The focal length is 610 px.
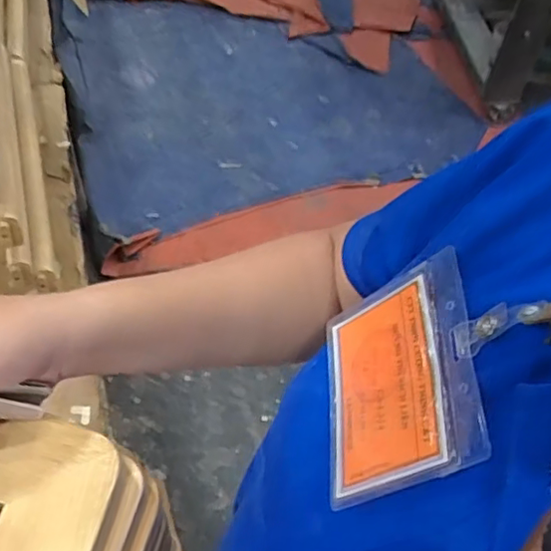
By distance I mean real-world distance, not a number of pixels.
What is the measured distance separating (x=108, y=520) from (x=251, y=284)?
172 mm

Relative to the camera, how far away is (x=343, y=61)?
216.7 centimetres

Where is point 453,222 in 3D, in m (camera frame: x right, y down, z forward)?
(0.088, -0.026, 0.305)

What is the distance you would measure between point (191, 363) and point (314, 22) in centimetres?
199.9

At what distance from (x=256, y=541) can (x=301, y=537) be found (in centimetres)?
6.1

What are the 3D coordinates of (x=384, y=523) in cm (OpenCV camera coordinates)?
(4.5, 10.3, 25.3)

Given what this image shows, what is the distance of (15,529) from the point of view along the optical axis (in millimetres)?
320

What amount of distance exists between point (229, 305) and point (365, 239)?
97 mm

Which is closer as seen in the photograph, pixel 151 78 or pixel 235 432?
pixel 235 432

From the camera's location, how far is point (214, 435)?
1532 mm

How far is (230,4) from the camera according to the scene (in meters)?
2.426

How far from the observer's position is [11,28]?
1.173 m

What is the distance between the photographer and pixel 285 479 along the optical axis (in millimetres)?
324

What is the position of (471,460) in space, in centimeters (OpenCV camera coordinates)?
(7.2, 6.8, 22.5)

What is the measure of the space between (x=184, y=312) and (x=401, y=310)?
145 millimetres

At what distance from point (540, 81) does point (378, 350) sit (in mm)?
2304

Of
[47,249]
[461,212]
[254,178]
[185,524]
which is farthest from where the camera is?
[254,178]

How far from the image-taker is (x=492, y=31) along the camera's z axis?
198.1 centimetres

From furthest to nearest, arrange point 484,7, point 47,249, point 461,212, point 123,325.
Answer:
point 484,7
point 47,249
point 123,325
point 461,212

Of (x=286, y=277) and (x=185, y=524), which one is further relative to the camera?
(x=185, y=524)

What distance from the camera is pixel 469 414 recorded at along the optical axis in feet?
0.766

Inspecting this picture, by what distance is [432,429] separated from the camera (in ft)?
0.807

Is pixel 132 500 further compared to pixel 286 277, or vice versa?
pixel 286 277
